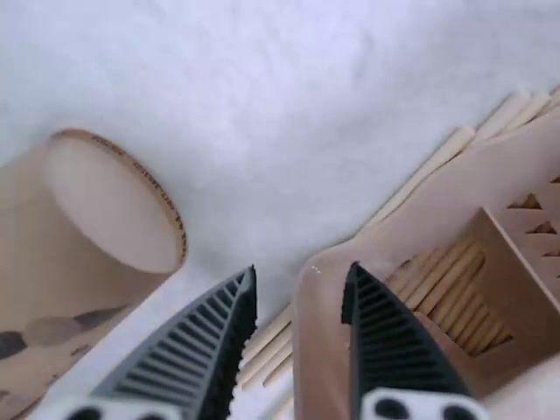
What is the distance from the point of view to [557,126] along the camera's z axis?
135 millimetres

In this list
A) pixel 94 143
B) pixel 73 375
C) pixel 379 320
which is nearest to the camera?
pixel 379 320

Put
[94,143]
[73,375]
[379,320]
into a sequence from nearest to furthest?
[379,320] < [94,143] < [73,375]

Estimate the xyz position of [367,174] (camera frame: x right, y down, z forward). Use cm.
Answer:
(3.3, -1.3, 14.9)

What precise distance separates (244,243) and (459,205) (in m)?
0.087

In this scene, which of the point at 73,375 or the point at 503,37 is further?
the point at 73,375

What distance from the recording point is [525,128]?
136mm

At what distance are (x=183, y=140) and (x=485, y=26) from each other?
0.105m

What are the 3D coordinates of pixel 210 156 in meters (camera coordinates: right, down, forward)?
(-0.026, -0.020, 0.146)

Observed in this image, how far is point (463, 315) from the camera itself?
0.561ft

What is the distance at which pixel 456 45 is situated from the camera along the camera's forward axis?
126mm

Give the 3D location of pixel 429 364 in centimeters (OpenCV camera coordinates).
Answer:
(3.3, 3.4, 8.7)

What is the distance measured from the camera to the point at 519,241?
0.527 ft

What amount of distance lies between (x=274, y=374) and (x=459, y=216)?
0.129 m

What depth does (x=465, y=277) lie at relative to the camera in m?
0.162

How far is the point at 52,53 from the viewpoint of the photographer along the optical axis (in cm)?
12.8

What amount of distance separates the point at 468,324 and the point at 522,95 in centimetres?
9.6

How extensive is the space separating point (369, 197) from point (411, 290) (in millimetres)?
44

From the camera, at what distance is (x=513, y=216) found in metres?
0.155

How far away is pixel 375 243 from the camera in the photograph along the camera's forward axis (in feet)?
0.533

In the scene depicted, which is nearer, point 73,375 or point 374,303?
point 374,303

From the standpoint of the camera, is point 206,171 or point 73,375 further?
point 73,375

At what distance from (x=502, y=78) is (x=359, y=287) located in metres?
0.084
